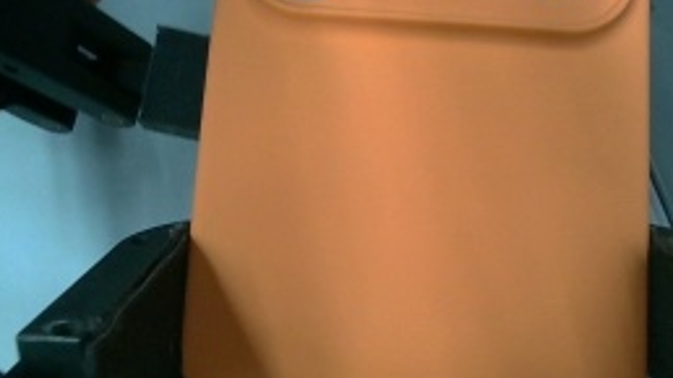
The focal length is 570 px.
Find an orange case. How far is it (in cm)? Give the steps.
Location: (416, 316)
Endpoints: (196, 209), (644, 212)
Span in pixels = sqrt((644 - 196)**2 + (212 - 209)**2) = 448 px
Real span ~ 6.5 cm
Distance from the camera = focal length * real span / span in pixels = 570 * 6.5 / 448 = 8.3 cm
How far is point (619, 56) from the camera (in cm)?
8.2
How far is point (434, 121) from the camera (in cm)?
8.2
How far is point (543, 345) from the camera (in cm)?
7.9
